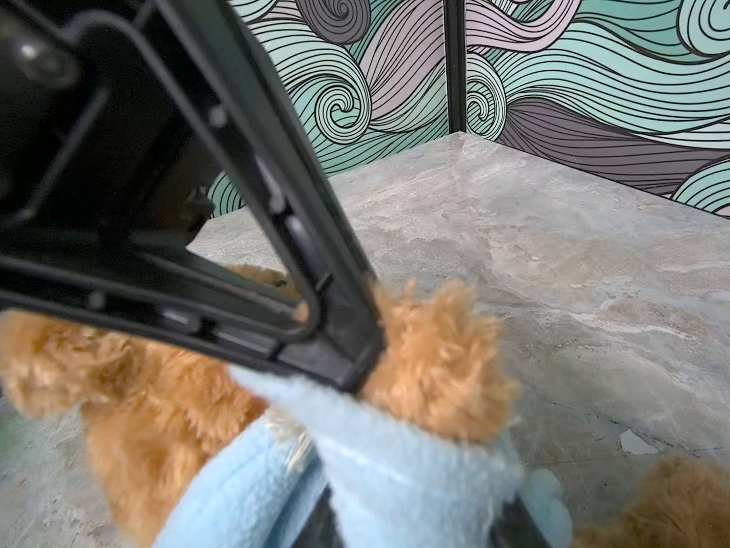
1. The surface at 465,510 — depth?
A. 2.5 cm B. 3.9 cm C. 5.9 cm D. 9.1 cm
C
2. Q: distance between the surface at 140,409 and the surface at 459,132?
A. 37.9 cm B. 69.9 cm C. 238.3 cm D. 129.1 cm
B
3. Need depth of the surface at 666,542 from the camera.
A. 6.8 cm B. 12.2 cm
B
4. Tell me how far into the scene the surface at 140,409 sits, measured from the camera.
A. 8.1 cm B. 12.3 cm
B
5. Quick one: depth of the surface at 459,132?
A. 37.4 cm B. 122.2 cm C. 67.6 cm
C
